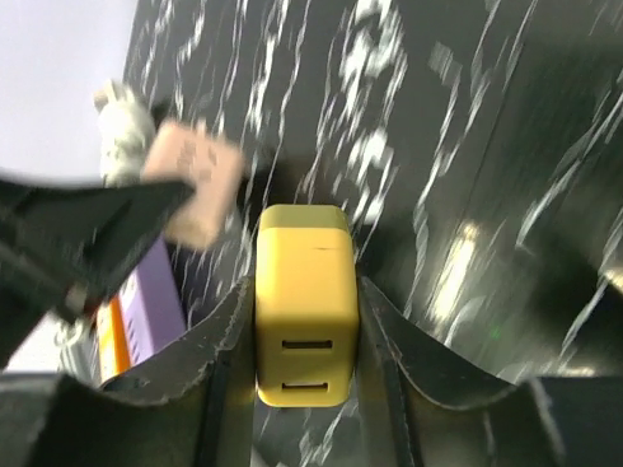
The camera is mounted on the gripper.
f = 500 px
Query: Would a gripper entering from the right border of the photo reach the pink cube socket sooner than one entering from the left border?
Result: no
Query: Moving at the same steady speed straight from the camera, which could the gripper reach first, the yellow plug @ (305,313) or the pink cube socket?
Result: the yellow plug
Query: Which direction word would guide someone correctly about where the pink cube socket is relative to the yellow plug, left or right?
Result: left
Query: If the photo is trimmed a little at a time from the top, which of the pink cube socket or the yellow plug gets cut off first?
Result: the pink cube socket
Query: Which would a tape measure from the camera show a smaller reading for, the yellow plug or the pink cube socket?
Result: the yellow plug
